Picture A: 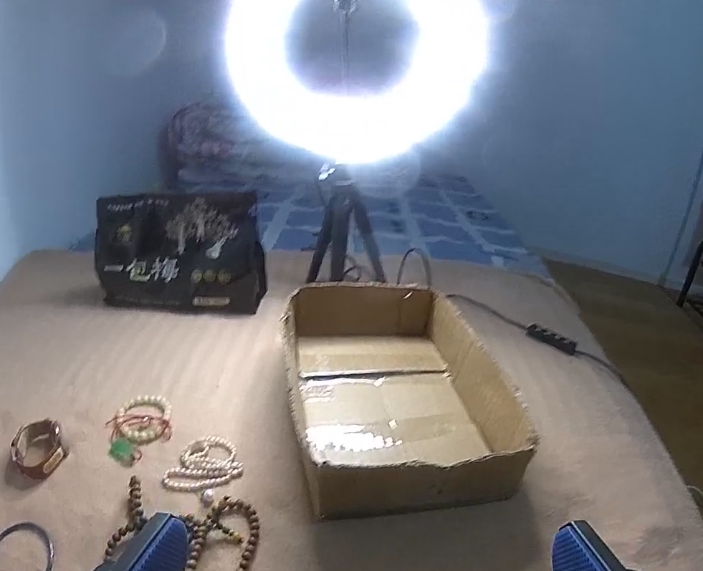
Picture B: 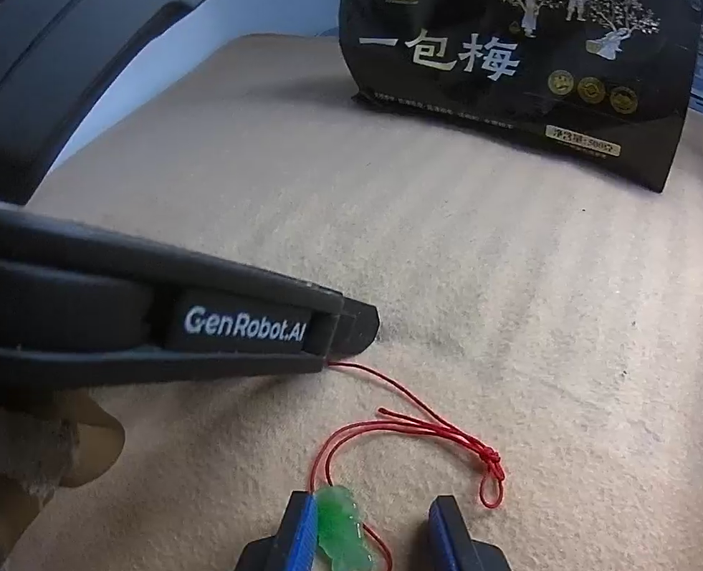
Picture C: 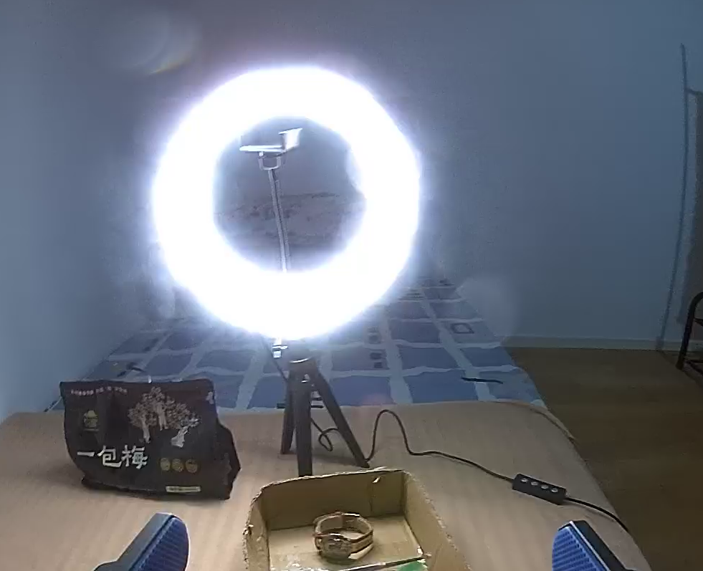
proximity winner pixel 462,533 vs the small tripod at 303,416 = pixel 462,533
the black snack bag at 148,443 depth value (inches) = 19.1
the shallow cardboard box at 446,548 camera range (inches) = 13.1
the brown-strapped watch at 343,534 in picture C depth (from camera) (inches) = 16.2
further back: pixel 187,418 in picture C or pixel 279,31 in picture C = pixel 279,31 in picture C
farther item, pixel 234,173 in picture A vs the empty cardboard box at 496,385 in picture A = pixel 234,173 in picture A
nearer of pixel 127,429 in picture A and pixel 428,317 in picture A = pixel 127,429 in picture A
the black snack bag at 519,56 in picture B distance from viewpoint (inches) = 9.3
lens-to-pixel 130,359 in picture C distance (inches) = 39.1
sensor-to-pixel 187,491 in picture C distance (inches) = 18.6
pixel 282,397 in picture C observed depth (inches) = 30.5
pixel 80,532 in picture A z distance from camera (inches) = 9.7
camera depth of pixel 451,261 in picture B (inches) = 7.5
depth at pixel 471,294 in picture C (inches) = 71.7
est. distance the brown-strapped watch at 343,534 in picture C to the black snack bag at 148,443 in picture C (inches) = 10.6
